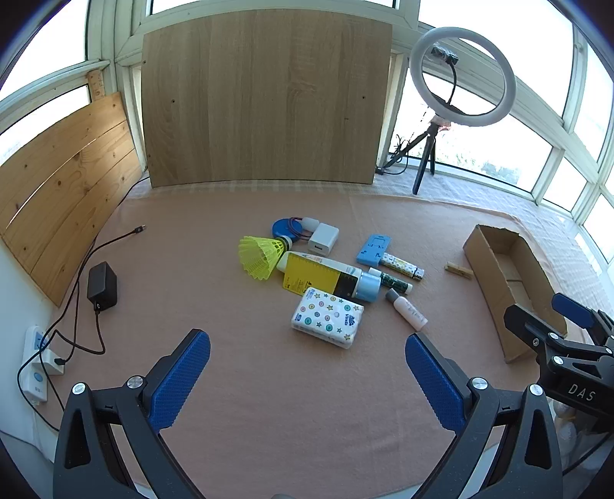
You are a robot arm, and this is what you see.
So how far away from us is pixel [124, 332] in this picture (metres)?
I'd estimate 0.249 metres.
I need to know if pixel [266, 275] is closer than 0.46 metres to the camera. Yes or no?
yes
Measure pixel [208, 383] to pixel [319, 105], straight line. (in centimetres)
About 51.6 centimetres apart.
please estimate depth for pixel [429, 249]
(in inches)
About 15.9 inches.
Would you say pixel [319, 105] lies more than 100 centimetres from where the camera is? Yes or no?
no
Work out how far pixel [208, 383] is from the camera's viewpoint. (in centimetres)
23.0 centimetres from the camera.
